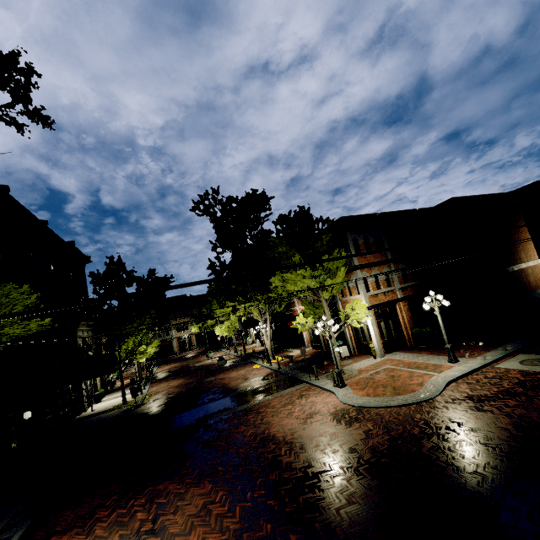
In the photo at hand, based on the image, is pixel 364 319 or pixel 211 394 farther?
pixel 211 394

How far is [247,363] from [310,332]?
7.17 metres

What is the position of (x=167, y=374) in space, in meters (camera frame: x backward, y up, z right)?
(-32.66, -12.60, -12.40)

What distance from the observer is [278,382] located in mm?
17812

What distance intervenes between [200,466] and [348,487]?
212 inches

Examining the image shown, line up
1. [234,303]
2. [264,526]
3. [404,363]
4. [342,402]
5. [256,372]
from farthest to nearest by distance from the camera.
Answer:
1. [234,303]
2. [256,372]
3. [404,363]
4. [342,402]
5. [264,526]

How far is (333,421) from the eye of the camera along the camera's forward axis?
10648 mm

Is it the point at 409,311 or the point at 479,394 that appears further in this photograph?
the point at 409,311

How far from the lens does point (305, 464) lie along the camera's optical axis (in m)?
8.28

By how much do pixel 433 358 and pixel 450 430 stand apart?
7.62 meters

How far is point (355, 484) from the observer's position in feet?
22.8

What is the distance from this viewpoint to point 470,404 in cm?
951

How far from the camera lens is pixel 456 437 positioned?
7898 millimetres

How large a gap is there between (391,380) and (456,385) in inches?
108

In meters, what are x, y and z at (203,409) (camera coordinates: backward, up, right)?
(-15.83, -8.19, -3.88)

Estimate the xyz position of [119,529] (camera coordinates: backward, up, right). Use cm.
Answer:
(-730, -701, -407)

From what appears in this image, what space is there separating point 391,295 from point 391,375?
6723mm

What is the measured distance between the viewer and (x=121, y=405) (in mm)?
21047

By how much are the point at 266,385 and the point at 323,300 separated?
692 centimetres

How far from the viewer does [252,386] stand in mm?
18266

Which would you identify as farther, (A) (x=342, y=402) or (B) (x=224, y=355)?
(B) (x=224, y=355)

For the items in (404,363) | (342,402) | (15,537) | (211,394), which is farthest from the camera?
(211,394)

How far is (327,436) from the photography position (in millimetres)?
9609
